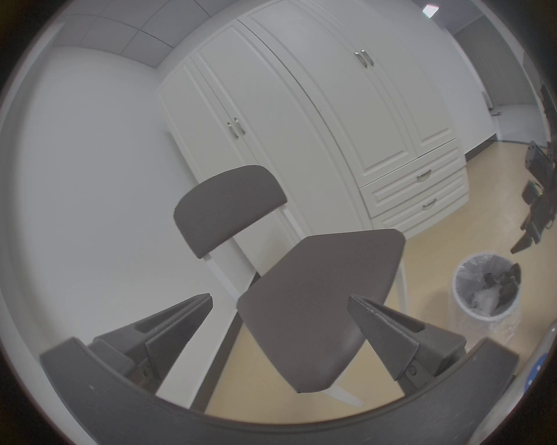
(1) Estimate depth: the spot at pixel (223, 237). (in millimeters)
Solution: 441mm
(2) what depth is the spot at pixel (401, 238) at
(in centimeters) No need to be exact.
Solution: 28cm
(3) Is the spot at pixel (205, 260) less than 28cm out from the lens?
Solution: No
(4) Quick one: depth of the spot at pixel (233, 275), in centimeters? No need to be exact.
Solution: 110cm
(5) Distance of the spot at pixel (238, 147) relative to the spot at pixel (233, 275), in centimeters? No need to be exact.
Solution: 90cm
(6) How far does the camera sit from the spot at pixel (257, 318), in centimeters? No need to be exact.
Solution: 30cm
